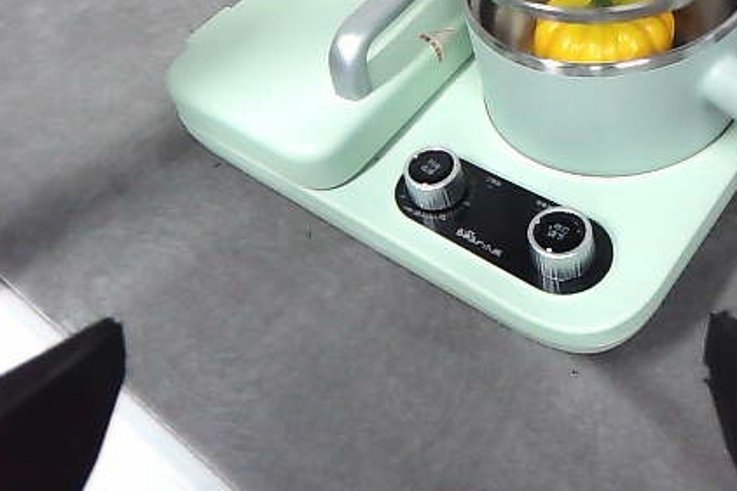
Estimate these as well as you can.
Quick sanity check: is the small steamer seen at [610, 112] closer than 14 cm to the end effector tips? Write 1 for yes and 0 for no. 0
By how much should the gripper move forward to bring its tips level with the ribbed yellow-orange pumpkin seen at [606, 32]? 29.4 cm or so.
Please report the left/right offset of the ribbed yellow-orange pumpkin seen at [606, 32] from the gripper. 9.8 cm to the right, more or less.
